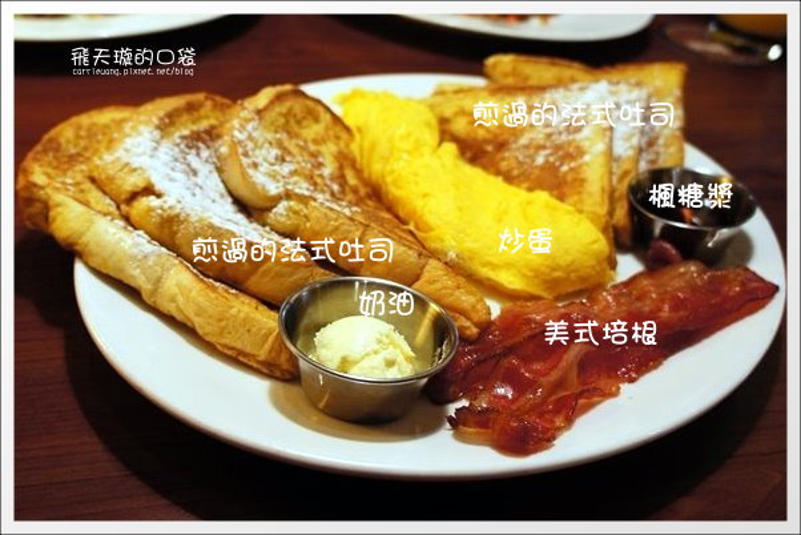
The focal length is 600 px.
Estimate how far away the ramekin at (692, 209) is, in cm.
32.0
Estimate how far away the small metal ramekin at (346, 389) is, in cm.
22.4
